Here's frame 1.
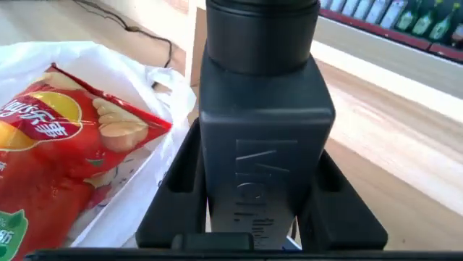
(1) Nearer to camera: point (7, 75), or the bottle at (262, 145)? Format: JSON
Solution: {"value": "bottle at (262, 145)"}
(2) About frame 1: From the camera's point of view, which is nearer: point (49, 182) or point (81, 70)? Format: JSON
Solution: {"value": "point (49, 182)"}
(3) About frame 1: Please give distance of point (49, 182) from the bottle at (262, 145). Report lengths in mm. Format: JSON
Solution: {"value_mm": 223}
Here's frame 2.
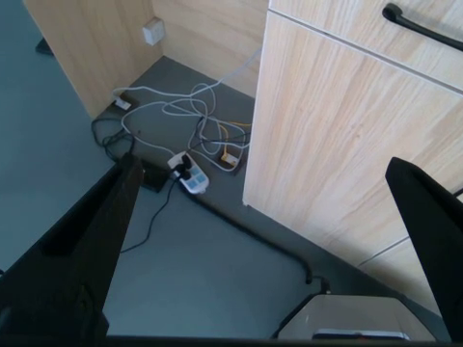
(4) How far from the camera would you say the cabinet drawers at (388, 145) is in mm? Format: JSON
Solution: {"value_mm": 544}
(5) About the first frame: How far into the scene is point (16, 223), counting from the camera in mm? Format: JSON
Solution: {"value_mm": 170}
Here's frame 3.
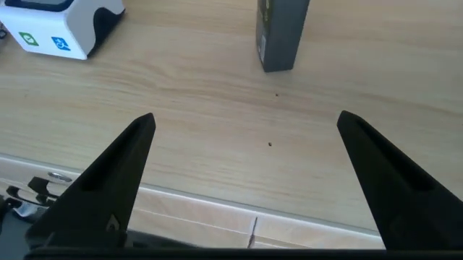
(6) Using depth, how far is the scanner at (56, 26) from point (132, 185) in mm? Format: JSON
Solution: {"value_mm": 253}
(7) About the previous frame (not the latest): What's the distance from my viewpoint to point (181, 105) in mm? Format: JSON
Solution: {"value_mm": 1277}
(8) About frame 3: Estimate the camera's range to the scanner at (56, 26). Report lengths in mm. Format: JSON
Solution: {"value_mm": 247}
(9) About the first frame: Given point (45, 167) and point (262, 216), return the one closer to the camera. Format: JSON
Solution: {"value": "point (262, 216)"}
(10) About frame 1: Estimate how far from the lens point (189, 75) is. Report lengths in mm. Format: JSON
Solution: {"value_mm": 463}
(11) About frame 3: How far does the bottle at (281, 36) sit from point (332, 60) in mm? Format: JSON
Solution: {"value_mm": 89}
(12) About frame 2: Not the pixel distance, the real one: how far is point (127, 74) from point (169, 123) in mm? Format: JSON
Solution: {"value_mm": 263}
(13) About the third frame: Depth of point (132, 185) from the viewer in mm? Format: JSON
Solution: {"value_mm": 92}
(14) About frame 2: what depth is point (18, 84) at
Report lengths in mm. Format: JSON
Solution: {"value_mm": 1320}
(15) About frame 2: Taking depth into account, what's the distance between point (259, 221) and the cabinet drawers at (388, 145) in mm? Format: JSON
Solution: {"value_mm": 599}
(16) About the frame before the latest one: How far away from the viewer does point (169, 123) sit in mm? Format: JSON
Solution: {"value_mm": 1239}
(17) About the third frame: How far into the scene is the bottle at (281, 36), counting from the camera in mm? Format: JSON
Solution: {"value_mm": 220}
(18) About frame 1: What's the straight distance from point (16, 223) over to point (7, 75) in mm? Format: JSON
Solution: {"value_mm": 160}
